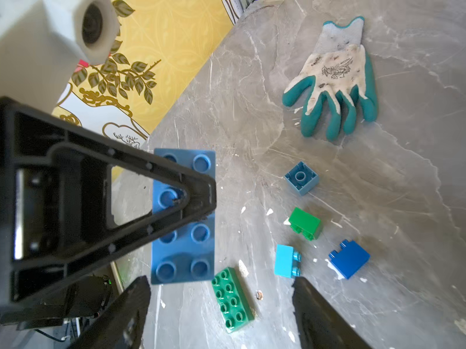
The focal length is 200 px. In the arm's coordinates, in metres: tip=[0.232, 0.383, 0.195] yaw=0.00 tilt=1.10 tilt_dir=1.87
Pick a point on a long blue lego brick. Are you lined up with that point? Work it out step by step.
Long blue lego brick: at (183, 251)
Going straight down, the gripper lands at: (296, 300)
Error right in the image ≈ -0.018 m
Error up in the image ≈ 0.017 m
Image right, in the arm's axes = (cos(yaw), sin(yaw)) = (cos(0.00), sin(0.00)) = (1.000, 0.000)
Image up, in the arm's axes = (-sin(yaw), cos(yaw)) = (0.000, 1.000)
Move = error right · image right + error up · image up = -0.018 · (1.000, 0.000) + 0.017 · (0.000, 1.000) = (-0.018, 0.017) m
Goal = tip + move = (0.232, 0.383) + (-0.018, 0.017) = (0.214, 0.400) m
Length of the move = √((-0.018)² + 0.017²) = 0.025 m
Lined up (within 0.02 m)? 0.025 ≥ 0.02, so no
